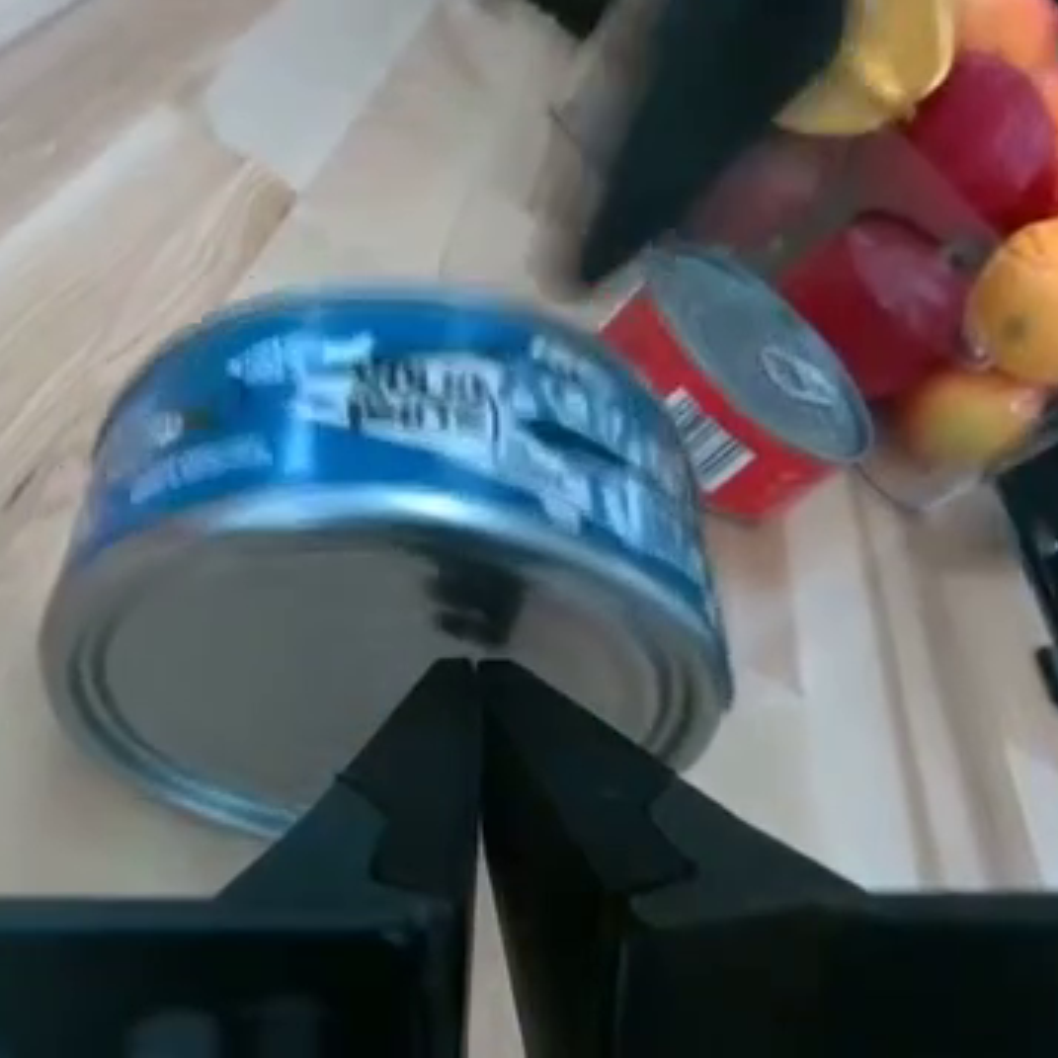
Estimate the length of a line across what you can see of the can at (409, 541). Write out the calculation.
True span: about 7.7 cm
Edges: (53, 601), (690, 494)
Span in pixels = sqrt((690 - 53)^2 + (601 - 494)^2) = 646 px
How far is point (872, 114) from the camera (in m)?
0.318
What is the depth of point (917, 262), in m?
0.337
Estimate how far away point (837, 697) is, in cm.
26.3
